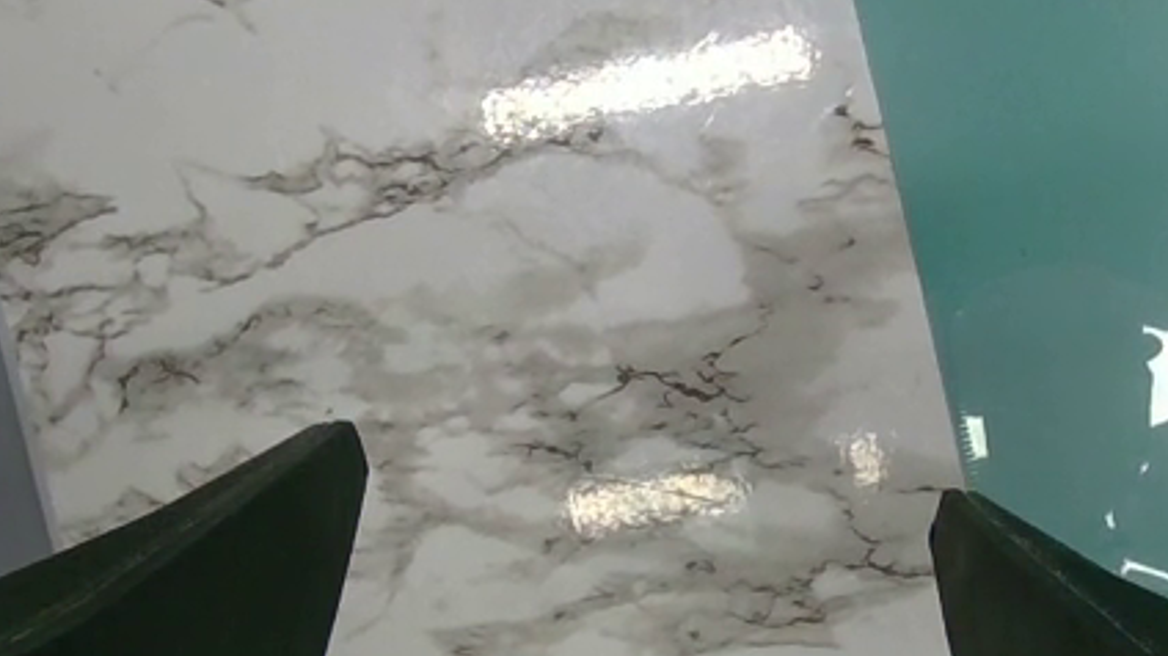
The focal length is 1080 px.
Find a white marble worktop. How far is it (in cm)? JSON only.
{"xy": [420, 230], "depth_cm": 30.1}
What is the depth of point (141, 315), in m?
0.31
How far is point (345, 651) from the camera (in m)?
0.33
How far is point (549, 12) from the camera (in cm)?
28.8
